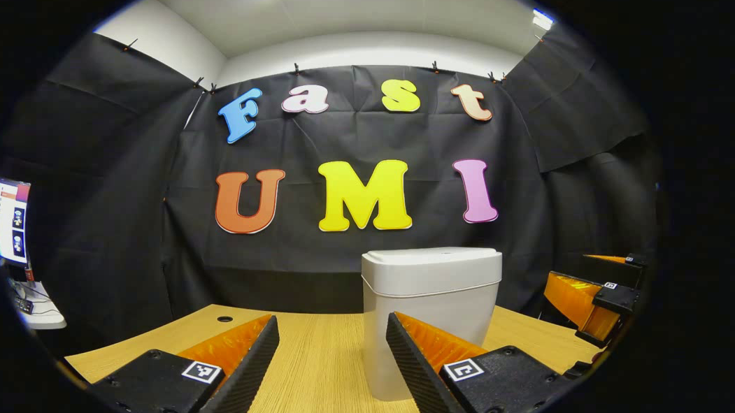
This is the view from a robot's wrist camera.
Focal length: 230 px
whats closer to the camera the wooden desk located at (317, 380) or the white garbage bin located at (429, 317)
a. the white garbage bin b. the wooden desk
a
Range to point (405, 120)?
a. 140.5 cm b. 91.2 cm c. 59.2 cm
b
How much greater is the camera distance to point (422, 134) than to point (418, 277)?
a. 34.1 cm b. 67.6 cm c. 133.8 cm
b
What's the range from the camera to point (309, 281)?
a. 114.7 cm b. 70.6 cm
b
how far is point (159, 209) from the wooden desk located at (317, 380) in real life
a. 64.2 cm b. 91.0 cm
b
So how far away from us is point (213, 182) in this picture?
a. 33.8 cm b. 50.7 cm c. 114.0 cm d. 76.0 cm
d
